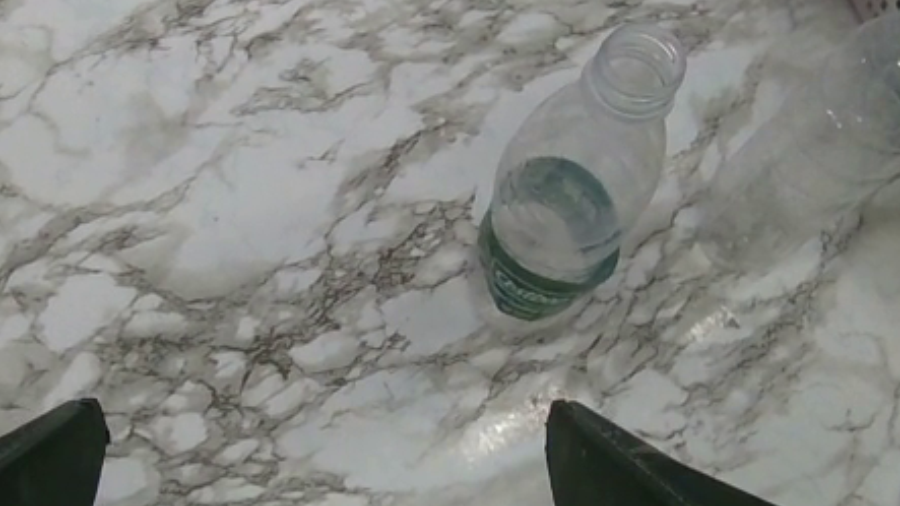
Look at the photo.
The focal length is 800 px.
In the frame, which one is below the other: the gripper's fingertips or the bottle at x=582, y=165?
the gripper's fingertips

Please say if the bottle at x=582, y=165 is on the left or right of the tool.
right

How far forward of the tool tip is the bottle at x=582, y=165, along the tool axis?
0.154 metres

